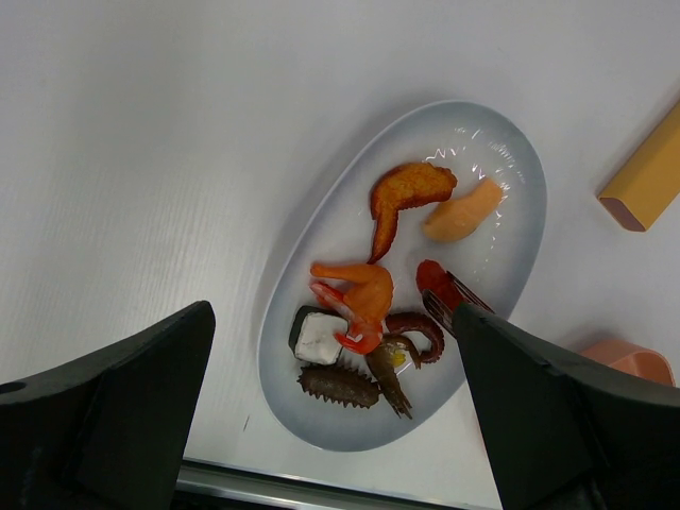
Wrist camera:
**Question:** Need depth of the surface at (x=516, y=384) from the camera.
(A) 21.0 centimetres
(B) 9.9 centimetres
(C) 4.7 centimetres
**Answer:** B

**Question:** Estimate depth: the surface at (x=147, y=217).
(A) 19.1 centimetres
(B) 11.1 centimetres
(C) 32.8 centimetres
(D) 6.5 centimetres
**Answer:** C

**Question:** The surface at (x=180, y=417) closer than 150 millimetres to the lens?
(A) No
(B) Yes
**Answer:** B

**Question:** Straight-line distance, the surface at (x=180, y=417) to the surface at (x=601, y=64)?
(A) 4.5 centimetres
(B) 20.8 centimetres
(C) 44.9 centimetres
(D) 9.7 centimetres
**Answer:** C

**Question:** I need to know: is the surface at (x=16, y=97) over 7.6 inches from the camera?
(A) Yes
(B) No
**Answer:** A

